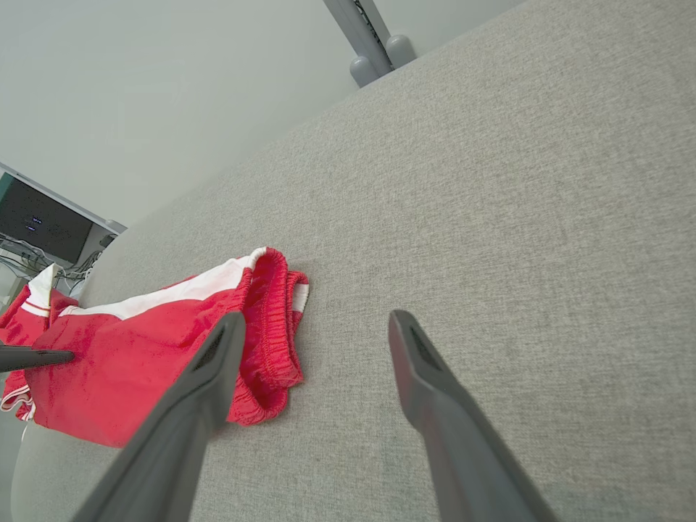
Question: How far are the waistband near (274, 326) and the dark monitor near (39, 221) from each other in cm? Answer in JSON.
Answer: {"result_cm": 218.7}

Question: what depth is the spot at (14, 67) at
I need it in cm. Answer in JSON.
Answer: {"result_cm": 67.8}

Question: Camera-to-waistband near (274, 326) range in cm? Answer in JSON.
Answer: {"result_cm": 22.0}

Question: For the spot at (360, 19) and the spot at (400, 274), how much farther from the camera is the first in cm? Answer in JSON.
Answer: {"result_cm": 39.4}

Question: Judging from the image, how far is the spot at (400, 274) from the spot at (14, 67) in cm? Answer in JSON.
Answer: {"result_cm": 94.9}

